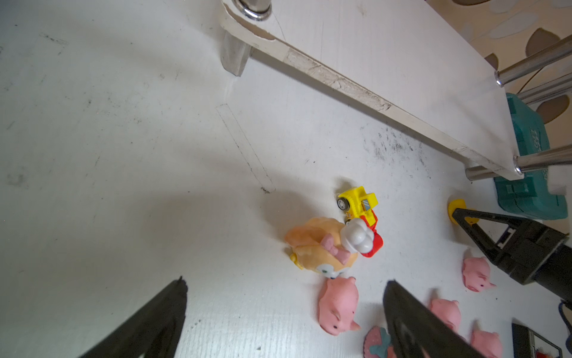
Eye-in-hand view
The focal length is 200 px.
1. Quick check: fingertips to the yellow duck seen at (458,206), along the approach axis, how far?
210 millimeters
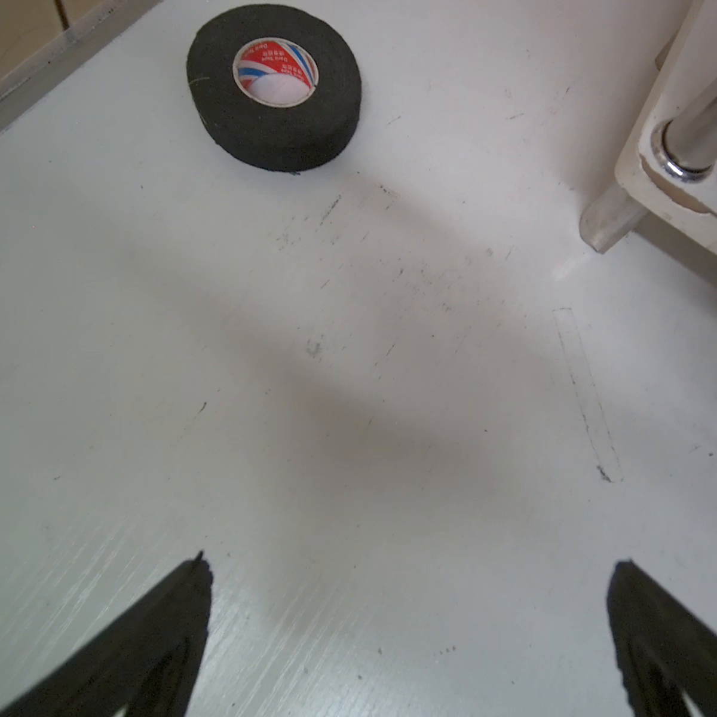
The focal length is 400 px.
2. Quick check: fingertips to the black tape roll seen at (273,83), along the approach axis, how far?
209 millimeters
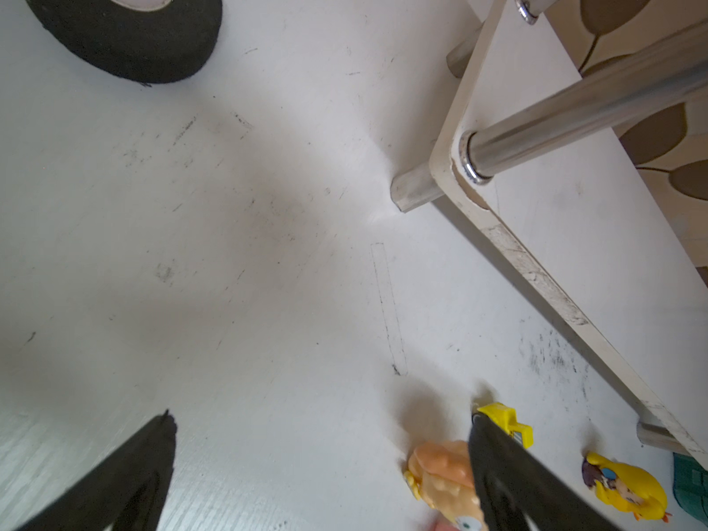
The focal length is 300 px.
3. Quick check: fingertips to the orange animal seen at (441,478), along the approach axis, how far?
37 millimeters
